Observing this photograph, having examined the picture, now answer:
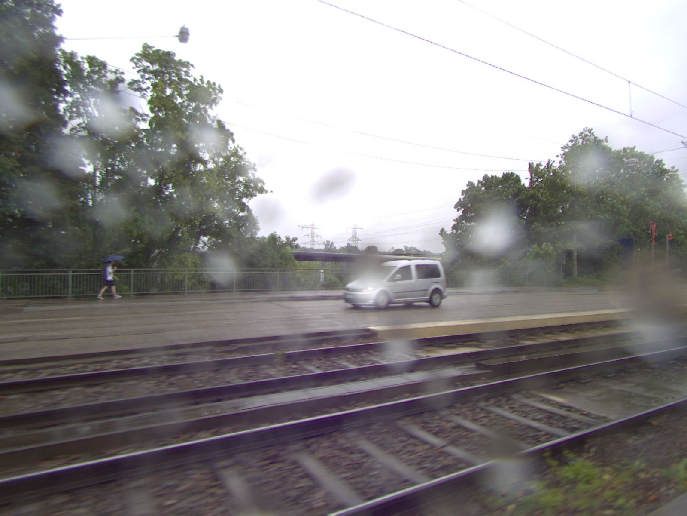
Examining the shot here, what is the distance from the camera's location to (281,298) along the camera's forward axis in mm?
18563

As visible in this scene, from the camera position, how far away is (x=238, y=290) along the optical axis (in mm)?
20486

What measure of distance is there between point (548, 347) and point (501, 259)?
3225 cm

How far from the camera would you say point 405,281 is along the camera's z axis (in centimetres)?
1609

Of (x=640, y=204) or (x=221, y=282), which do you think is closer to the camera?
(x=221, y=282)

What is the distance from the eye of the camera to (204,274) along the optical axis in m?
23.7

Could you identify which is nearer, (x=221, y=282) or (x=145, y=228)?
(x=145, y=228)

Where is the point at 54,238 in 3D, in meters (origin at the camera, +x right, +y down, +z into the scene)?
(-12.28, -0.79, 17.45)

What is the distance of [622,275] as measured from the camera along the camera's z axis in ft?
143

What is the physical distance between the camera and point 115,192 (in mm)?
22713

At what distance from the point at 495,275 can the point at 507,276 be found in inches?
51.9

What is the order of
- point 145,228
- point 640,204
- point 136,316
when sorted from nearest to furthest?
1. point 136,316
2. point 145,228
3. point 640,204

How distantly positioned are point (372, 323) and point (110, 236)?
578 inches

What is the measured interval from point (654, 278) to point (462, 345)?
5102 cm

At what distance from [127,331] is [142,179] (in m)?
18.6

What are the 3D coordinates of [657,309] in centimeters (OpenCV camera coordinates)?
(1192, 188, 1660)

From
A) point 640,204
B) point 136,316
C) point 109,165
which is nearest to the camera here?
point 136,316

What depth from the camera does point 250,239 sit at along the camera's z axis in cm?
2439

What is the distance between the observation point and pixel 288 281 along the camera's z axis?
26988 millimetres

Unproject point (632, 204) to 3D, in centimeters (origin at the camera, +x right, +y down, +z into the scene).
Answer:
(2678, -472, 4052)

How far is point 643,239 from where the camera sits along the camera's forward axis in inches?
2301

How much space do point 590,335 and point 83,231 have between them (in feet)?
61.5
